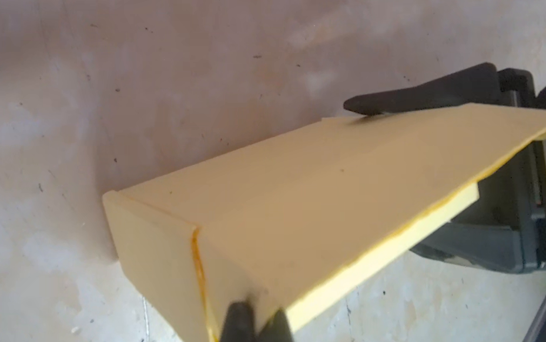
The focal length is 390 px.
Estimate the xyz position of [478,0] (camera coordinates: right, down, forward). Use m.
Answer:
(0.216, -0.169, 0.406)

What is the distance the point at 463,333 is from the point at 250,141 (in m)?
0.271

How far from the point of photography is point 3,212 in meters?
0.182

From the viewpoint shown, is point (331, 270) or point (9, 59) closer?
point (331, 270)

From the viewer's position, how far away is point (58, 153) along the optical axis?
193 millimetres

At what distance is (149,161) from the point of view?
0.720ft

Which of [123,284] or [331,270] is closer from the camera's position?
[331,270]

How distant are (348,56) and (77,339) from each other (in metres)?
0.242

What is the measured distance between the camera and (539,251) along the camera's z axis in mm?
216

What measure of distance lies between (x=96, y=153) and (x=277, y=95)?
0.120 m

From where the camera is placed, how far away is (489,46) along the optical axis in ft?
1.366

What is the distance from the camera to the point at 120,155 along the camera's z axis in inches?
8.27

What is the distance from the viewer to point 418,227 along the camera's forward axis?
0.119 metres

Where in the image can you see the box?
[292,216]

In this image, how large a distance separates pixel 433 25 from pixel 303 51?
0.161 metres

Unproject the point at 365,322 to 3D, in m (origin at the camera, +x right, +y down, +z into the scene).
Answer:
(0.067, 0.100, 0.319)

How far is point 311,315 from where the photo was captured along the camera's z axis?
0.095m

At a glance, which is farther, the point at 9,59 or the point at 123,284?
the point at 123,284
